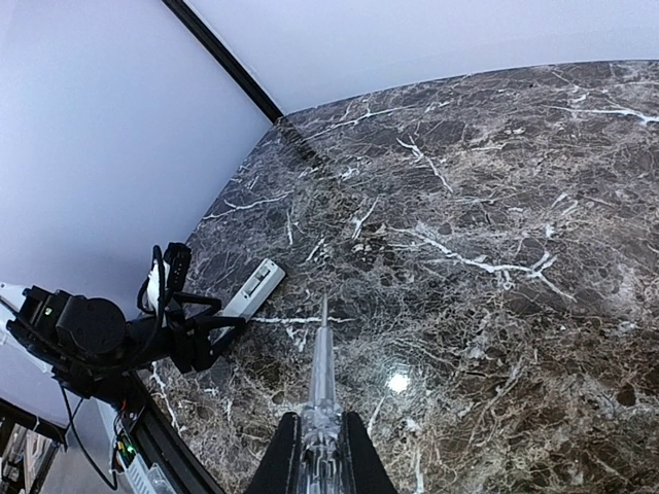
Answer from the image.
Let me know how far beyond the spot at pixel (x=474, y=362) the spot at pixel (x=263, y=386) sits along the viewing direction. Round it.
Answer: approximately 12 cm
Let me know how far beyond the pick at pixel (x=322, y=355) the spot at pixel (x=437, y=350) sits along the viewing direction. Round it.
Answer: approximately 18 cm
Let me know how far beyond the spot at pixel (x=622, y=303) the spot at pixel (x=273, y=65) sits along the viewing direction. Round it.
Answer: approximately 58 cm
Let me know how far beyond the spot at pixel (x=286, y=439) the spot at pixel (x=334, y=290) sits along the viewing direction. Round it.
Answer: approximately 34 cm
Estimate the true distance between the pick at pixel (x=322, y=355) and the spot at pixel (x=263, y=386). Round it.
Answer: approximately 30 cm
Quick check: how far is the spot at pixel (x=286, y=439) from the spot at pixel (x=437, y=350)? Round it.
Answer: approximately 25 cm
